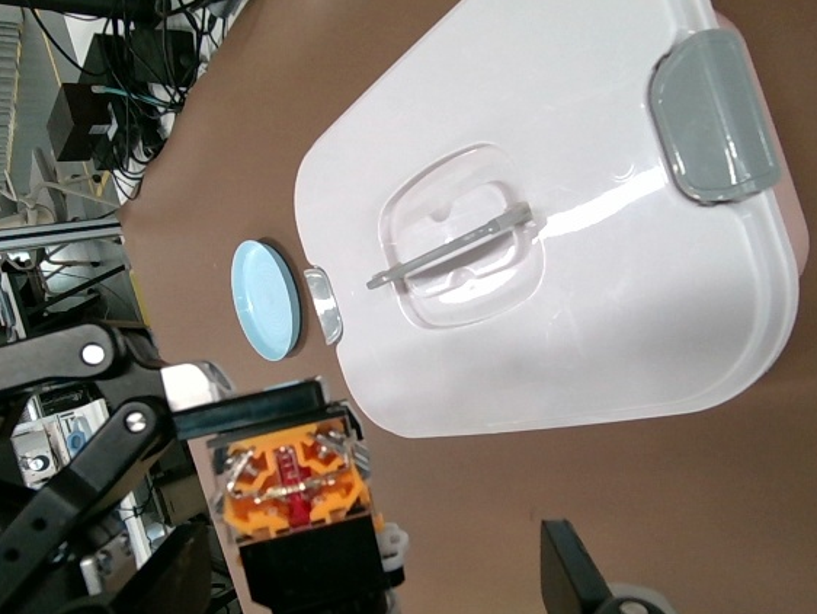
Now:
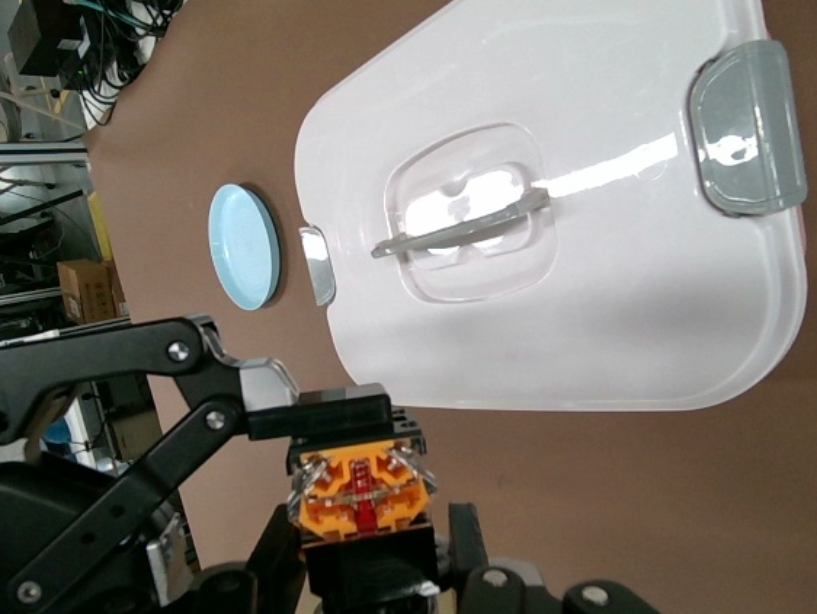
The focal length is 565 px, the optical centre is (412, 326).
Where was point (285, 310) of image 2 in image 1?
[306, 357]
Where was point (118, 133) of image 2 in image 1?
[146, 204]
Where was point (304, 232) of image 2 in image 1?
[309, 273]
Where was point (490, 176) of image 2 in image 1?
[474, 198]
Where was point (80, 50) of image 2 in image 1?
[109, 133]
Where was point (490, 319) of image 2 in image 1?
[489, 339]
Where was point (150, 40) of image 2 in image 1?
[170, 115]
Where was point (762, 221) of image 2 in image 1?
[740, 208]
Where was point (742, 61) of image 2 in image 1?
[694, 52]
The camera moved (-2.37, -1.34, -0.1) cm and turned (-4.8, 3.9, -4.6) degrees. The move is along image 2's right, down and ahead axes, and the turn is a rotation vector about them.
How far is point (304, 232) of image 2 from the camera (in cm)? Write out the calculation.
Same point in image 1: (309, 273)
Lens distortion: small
Corrected for the turn = (309, 273) rotated by (4.8, -3.9, 4.6) degrees = (274, 214)
Disparity in x = 274 − 304 = -30 px
Pixels from centre = 274 − 412 = -138 px
Depth = (focal length × move right − pixels from centre × move ahead) ÷ disparity = (565 × (-2.37) − (-138) × (-0.1)) ÷ (-30) = (-1339.05 − 13.8) ÷ (-30) = -1352.85 ÷ (-30) = 45.1 cm
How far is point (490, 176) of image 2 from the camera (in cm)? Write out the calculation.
Same point in image 1: (474, 198)
Lens distortion: small
Corrected for the turn = (474, 198) rotated by (4.8, -3.9, 4.6) degrees = (448, 152)
Disparity in x = 448 − 490 = -42 px
Pixels from centre = 448 − 412 = 36 px
Depth = (focal length × move right − pixels from centre × move ahead) ÷ disparity = (565 × (-2.37) − 36 × (-0.1)) ÷ (-42) = (-1339.05 − (-3.6)) ÷ (-42) = -1335.45 ÷ (-42) = 31.8 cm
